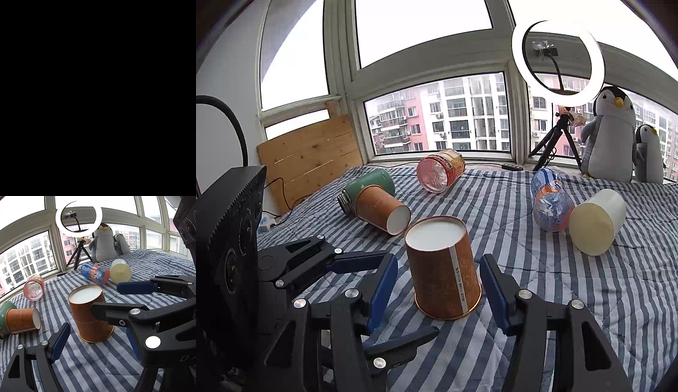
depth from camera for the striped bed at pixel (548, 269)
I need it in centimeters. -> It's 19.0 cm away.
Camera distance of point (454, 104)? I need it in centimeters. -> Roughly 59.1 cm from the viewpoint.
Point (389, 269) vs point (403, 327): is the first one farther from the camera? -> No.
Which one is less deep in the scene, point (381, 236) or point (283, 253)? -> Point (283, 253), I think.
Which is closer to where the photo was taken from, point (337, 172) or point (344, 247)? -> Point (344, 247) is in front.
how far away is point (454, 104) from point (389, 269)
I need it in centimeters. -> About 64.3 cm apart.
